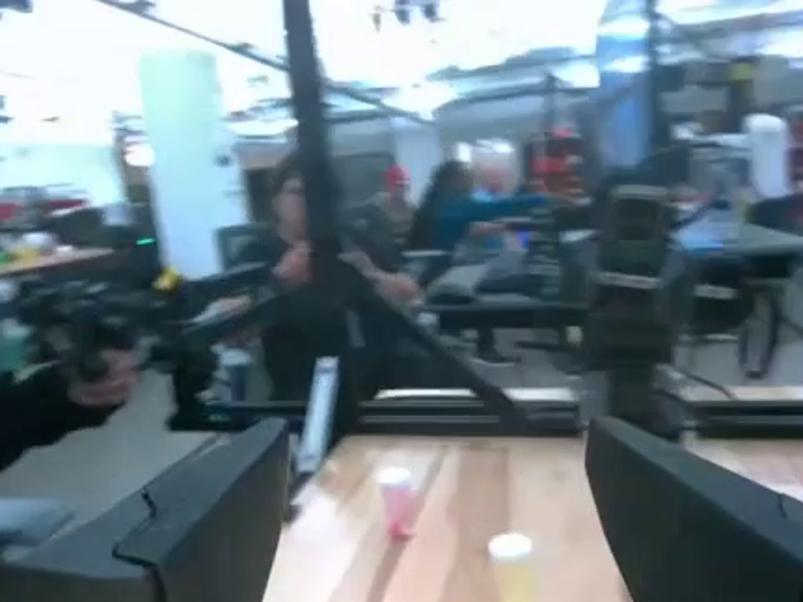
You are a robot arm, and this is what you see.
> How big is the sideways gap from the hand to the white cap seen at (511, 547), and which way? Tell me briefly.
Maybe 3.1 inches to the right.
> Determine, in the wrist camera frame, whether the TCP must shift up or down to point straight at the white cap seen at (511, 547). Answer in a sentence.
Move the hand down.
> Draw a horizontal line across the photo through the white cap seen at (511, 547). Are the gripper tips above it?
Yes.
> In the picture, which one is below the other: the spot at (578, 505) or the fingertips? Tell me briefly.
The spot at (578, 505) appears below the fingertips in the picture.
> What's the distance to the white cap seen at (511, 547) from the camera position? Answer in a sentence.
The depth is 16.8 inches.
